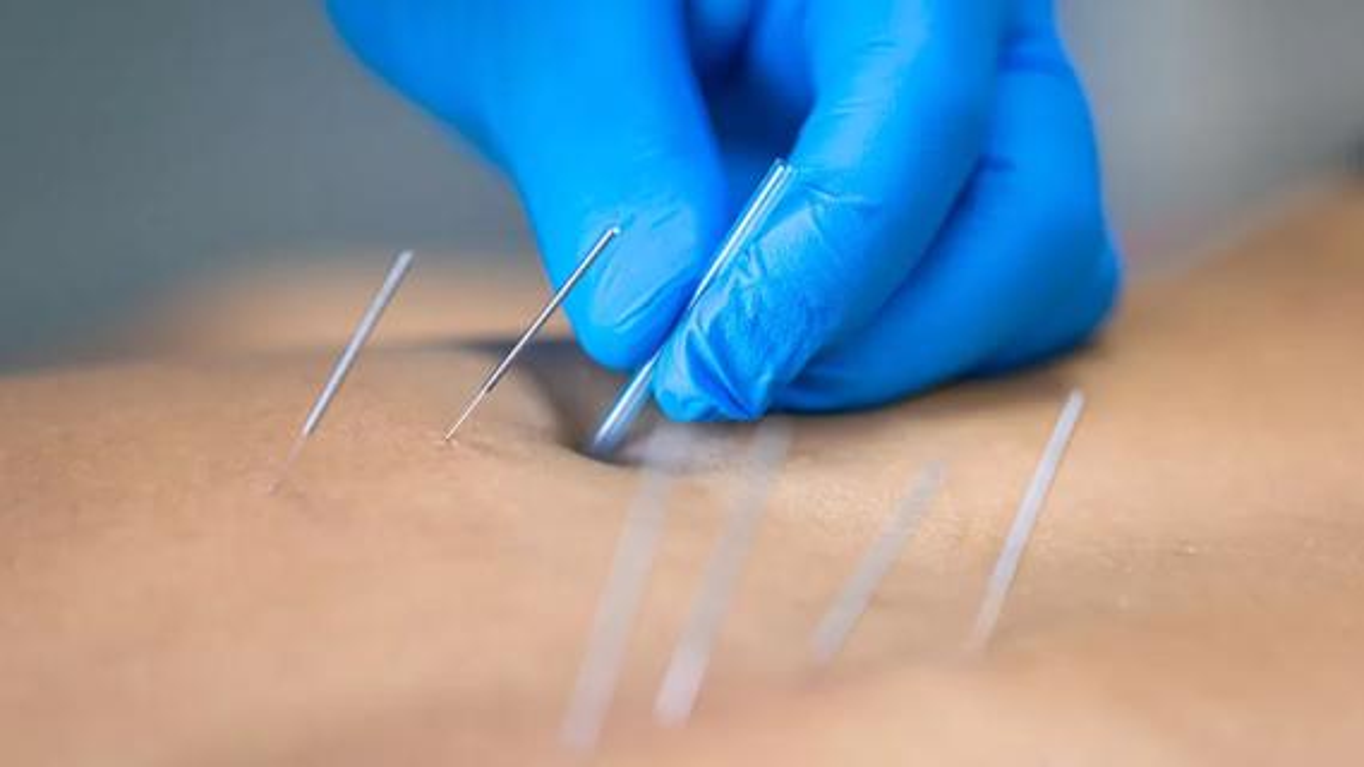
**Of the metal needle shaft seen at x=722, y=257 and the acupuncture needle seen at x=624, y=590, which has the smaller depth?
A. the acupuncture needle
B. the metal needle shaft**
A

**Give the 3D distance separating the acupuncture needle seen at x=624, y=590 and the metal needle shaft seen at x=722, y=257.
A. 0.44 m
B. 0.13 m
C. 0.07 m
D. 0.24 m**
C

